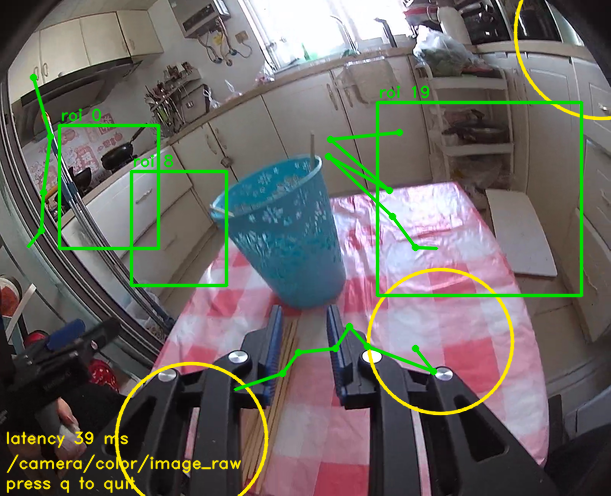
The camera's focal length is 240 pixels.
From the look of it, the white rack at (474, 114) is 67 cm from the camera.
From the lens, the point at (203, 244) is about 156 cm away.
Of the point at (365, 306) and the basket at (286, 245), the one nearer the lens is the basket at (286, 245).
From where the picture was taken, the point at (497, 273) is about 22 cm away.
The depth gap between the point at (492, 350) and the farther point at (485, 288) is 5 cm.
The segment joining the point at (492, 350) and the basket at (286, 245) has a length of 23 cm.
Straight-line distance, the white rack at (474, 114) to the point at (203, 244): 177 cm.
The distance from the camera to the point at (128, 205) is 96 cm.
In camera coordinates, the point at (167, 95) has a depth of 131 cm.
